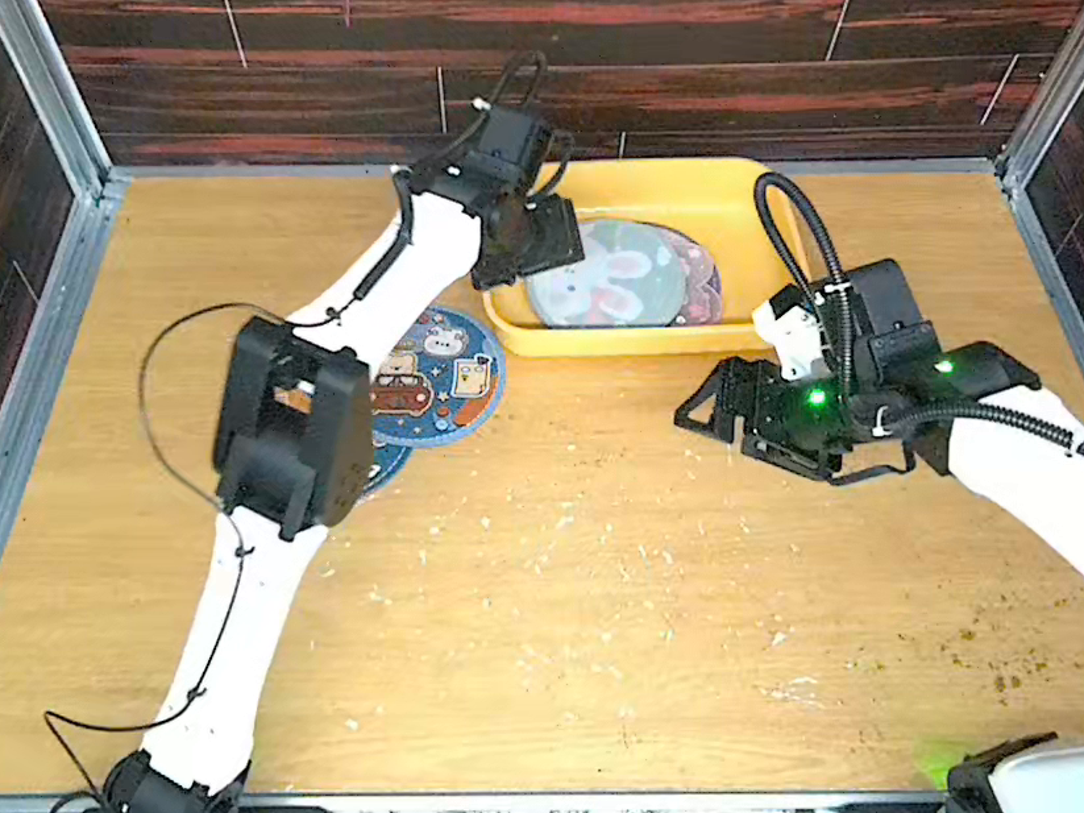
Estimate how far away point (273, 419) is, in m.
0.644
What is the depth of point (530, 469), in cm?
96.6
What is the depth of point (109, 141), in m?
1.226
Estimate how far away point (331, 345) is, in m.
0.623
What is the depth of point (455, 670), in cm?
84.2
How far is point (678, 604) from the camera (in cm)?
87.9
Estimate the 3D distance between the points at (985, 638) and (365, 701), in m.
0.550
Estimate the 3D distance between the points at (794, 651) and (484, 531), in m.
0.300
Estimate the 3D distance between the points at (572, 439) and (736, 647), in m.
0.249
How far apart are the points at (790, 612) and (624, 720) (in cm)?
18.3
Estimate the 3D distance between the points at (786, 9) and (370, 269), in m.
0.621
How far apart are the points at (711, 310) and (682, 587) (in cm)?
30.8
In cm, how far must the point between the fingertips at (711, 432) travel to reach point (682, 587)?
15.6
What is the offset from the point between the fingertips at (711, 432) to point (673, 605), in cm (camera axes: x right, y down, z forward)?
-2.8, 16.2, 3.3
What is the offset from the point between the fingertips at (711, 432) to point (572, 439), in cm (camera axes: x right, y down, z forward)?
-11.2, 3.2, 14.4
